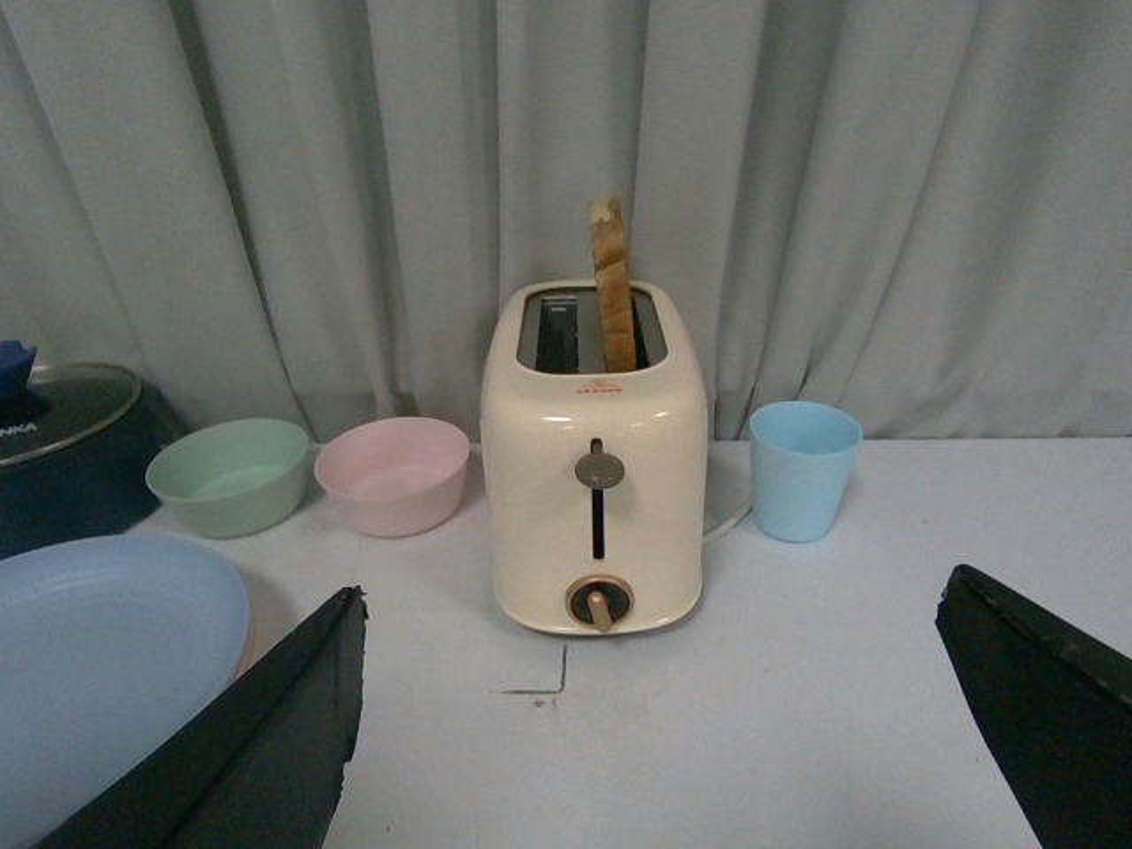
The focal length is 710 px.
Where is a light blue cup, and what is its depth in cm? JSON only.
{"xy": [784, 508], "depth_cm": 49.4}
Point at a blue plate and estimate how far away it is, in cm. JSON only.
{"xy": [124, 628], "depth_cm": 44.0}
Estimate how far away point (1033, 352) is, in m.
0.560
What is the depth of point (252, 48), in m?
0.457
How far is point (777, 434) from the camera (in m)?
0.525
